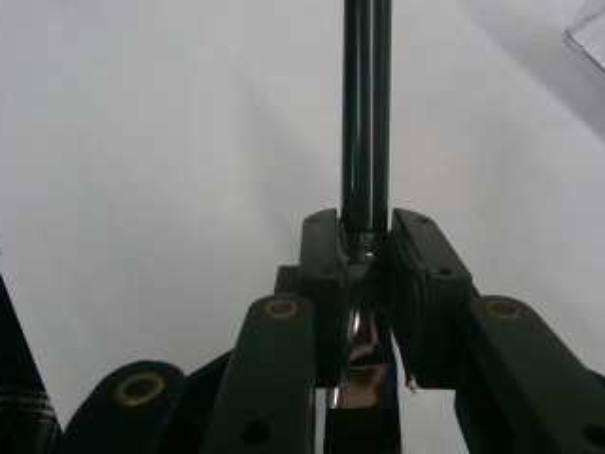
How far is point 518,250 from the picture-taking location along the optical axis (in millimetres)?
164

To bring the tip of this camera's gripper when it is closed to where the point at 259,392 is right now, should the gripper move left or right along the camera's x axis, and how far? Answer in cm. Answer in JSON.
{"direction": "left", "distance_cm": 2.1}

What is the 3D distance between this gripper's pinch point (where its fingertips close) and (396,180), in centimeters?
7.8

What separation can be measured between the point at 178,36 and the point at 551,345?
0.729 ft

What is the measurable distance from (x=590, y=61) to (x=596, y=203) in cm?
7.1

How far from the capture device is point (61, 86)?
21.8cm

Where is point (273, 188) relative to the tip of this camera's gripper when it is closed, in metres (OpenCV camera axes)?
(-0.028, -0.026, 0.075)

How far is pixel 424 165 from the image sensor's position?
7.08 inches

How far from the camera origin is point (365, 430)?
0.284 feet

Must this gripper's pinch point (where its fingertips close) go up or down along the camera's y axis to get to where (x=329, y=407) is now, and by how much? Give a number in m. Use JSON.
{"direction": "down", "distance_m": 0.030}

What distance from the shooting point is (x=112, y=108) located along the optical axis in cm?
21.0

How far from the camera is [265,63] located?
0.21 meters

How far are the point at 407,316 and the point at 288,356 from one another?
30 millimetres

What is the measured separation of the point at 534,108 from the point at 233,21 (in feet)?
0.51

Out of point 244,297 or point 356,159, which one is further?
point 244,297

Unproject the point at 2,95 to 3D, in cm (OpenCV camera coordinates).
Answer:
(-15.5, -6.8, 22.1)

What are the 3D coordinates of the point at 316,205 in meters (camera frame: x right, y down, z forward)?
(0.007, -0.010, 0.181)

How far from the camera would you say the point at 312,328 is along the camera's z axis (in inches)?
2.65

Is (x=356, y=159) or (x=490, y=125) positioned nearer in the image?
(x=356, y=159)

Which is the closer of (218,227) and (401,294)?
(401,294)

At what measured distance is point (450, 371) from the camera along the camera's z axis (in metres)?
0.07

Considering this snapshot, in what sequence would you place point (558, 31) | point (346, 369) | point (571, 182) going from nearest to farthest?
point (346, 369) < point (571, 182) < point (558, 31)

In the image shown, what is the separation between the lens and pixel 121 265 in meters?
0.18

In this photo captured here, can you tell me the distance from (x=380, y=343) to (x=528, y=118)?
0.481 feet

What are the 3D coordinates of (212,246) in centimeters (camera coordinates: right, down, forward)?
(-3.9, 0.9, 18.1)

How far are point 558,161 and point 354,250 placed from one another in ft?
0.43

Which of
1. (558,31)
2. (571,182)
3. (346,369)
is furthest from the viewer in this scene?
(558,31)
